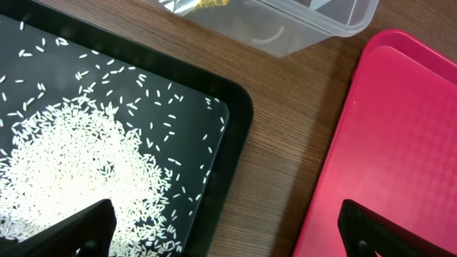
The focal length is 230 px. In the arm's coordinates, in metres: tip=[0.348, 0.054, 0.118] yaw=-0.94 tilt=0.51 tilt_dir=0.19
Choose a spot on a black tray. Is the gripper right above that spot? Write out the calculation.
Black tray: pixel (40, 17)
Going straight down, the gripper lands at: (195, 165)
Error right in the image ≈ -0.119 m
Error up in the image ≈ 0.117 m
Image right, in the arm's axes = (cos(yaw), sin(yaw)) = (cos(-0.94), sin(-0.94)) = (0.590, -0.808)
Image up, in the arm's axes = (-sin(yaw), cos(yaw)) = (0.808, 0.590)
Move = error right × image right + error up × image up = -0.119 × (0.590, -0.808) + 0.117 × (0.808, 0.590) = (0.024, 0.165) m
Target = tip + move = (0.348, 0.054) + (0.024, 0.165) = (0.372, 0.219) m
Distance to move = √(0.024² + 0.165²) = 0.167 m
Lined up (within 0.02 m)? 0.167 ≥ 0.02, so no
